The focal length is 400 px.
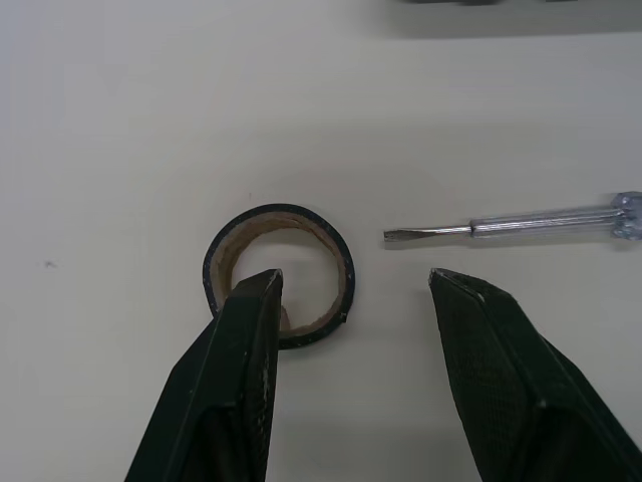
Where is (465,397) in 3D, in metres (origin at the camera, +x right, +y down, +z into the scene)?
(0.029, 0.031, 0.078)

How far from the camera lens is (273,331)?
9.1 cm

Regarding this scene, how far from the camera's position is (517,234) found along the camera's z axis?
115 millimetres

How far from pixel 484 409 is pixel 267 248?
7.6 centimetres

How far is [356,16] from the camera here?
0.135 metres

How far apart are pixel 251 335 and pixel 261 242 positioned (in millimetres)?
59

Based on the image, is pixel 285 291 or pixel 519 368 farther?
pixel 285 291

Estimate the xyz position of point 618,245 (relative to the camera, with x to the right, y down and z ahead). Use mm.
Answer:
(85, 1, 112)

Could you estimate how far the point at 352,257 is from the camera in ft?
0.393

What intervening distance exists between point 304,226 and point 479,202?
0.053 meters

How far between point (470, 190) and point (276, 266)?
0.064m

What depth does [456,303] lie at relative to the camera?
0.302ft

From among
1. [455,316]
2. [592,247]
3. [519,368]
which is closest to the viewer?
[519,368]

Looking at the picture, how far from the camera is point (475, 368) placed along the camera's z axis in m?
0.073

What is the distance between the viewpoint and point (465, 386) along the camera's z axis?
0.257 feet

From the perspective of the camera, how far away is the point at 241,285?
0.092 metres

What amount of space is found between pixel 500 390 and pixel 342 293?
5.2 cm

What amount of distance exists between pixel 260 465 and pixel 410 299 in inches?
2.40

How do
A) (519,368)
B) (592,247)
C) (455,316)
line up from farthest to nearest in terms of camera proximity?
(592,247), (455,316), (519,368)

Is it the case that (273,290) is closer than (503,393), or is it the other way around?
(503,393)

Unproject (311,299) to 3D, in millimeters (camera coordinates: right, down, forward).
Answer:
(-3, 17, 119)

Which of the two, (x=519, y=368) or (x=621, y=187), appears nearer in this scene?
(x=519, y=368)

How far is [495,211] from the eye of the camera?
4.63 inches
